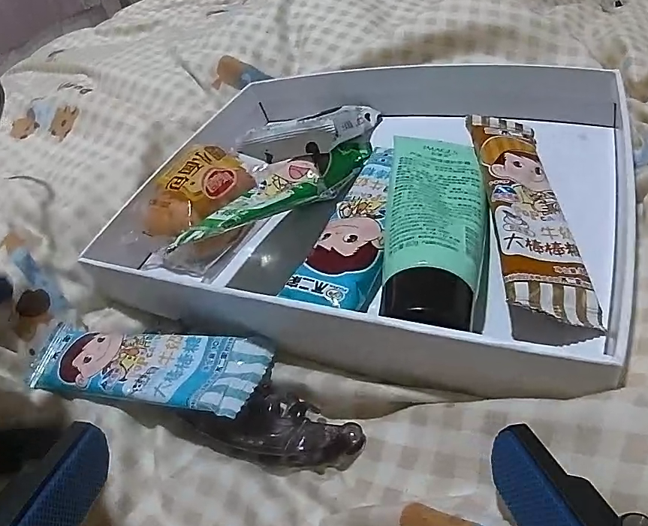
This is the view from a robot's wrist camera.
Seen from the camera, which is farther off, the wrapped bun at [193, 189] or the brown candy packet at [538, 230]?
wrapped bun

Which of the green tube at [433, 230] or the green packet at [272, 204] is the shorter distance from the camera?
green tube

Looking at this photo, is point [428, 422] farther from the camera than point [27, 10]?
no

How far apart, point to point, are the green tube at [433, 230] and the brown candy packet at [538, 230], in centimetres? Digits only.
4.8

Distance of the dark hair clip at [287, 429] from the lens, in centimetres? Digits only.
15.7

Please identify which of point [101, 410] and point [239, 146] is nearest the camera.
point [101, 410]

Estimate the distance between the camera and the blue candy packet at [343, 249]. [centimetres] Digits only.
20.0

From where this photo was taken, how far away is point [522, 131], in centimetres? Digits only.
23.2

